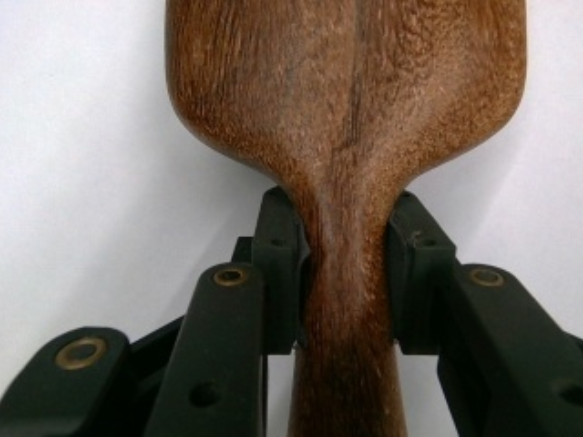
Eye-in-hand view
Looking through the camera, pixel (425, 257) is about 0.07 m away.
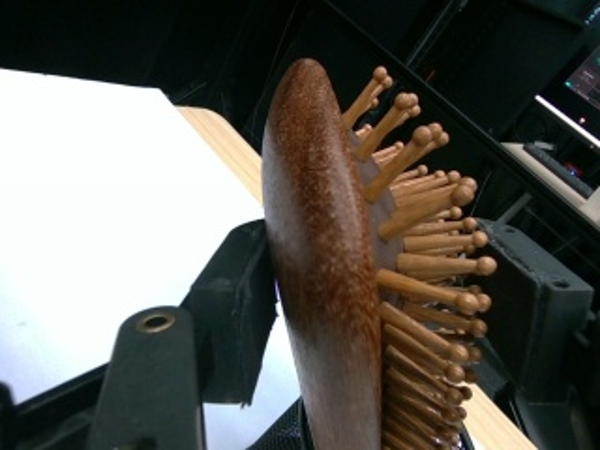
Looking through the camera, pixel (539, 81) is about 1.31 m away.
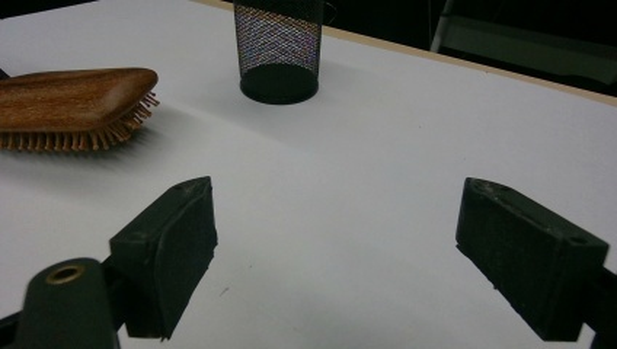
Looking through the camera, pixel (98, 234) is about 0.19 m away.
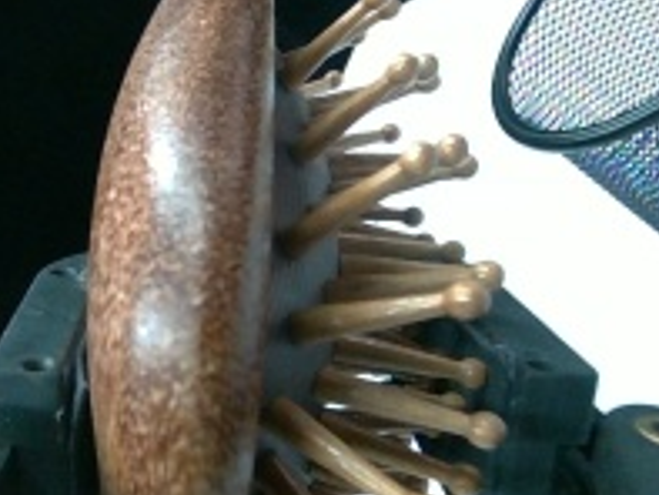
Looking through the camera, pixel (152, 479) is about 0.06 m away.
